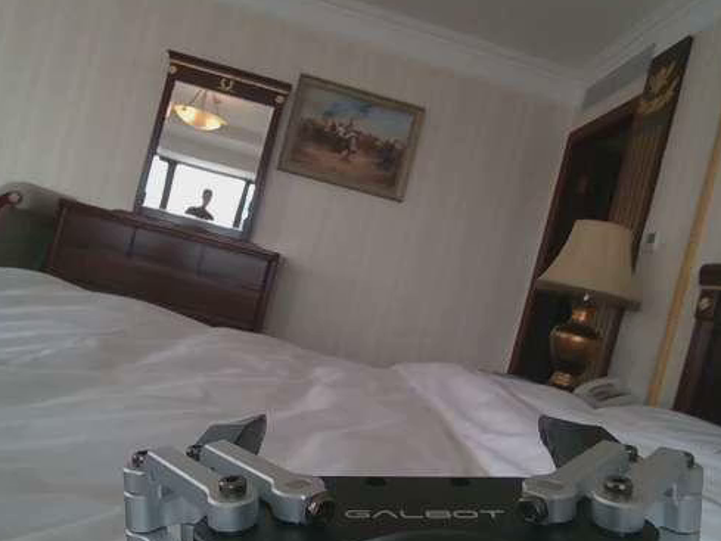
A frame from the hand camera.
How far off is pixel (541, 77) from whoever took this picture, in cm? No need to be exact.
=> 374
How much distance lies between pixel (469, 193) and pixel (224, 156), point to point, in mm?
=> 1531
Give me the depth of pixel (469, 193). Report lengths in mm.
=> 3692
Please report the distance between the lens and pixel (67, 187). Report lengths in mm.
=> 3484
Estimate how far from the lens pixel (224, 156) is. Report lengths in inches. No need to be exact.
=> 139
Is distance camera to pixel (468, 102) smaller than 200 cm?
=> No
